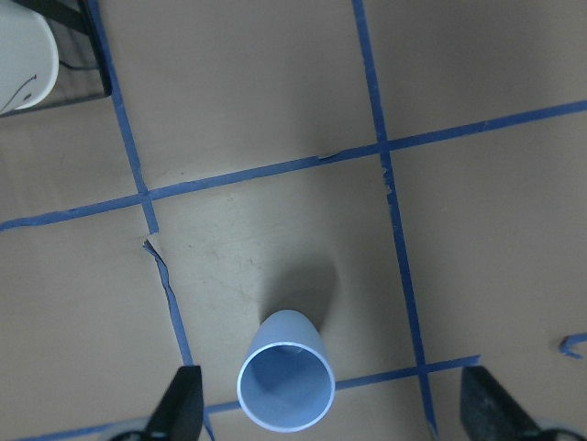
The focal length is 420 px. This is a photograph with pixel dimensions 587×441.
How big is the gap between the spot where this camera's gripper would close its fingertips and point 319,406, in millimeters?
191

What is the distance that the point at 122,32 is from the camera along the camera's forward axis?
1.126 ft

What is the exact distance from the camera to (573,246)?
401 millimetres

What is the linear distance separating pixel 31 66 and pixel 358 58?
264 mm

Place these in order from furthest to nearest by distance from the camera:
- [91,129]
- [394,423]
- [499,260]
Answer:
1. [394,423]
2. [499,260]
3. [91,129]

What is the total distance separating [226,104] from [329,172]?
10.6 cm

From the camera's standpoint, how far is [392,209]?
1.259 ft

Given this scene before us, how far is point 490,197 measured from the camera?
1.267 ft

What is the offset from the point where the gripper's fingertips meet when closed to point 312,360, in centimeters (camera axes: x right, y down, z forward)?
(0.2, 7.0, 22.6)

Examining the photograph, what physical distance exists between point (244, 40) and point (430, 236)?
23.6 centimetres

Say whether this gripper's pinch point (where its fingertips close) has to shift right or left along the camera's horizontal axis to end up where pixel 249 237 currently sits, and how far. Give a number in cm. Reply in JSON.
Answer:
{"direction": "left", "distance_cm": 5.5}

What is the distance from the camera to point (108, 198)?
0.372 metres

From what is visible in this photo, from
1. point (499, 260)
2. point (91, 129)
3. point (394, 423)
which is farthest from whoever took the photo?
point (394, 423)

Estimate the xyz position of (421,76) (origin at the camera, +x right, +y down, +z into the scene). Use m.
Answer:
(0.105, -0.121, 0.359)

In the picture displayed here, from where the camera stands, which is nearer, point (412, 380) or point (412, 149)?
point (412, 149)

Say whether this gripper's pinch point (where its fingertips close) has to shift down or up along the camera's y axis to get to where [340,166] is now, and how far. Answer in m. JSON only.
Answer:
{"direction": "up", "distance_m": 0.105}

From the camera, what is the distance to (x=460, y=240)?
39.4 cm

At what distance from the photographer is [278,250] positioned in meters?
0.388

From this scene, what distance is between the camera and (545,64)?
36.2 cm

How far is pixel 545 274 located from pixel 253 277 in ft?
0.913

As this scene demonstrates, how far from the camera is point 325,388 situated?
343 mm

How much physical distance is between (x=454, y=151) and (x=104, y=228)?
0.318 metres

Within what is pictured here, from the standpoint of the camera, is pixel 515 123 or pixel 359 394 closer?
pixel 515 123

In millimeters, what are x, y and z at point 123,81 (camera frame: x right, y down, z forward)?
(-144, -115, 351)

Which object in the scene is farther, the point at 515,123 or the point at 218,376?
the point at 218,376

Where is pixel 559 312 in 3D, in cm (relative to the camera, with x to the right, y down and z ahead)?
(25.6, 9.1, 41.5)

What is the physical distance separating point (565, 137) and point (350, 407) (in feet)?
1.063
